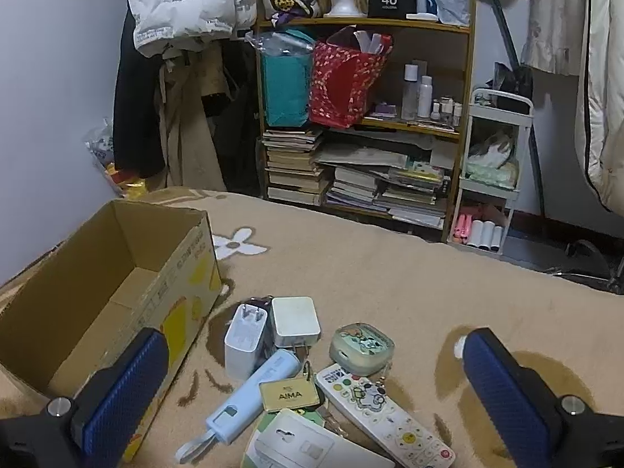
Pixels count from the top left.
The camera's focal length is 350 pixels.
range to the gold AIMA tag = 0.281 metres
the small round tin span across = 0.061 metres
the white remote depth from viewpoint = 0.269 metres
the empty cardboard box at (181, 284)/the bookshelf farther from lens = the bookshelf
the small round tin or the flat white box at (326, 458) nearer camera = the flat white box
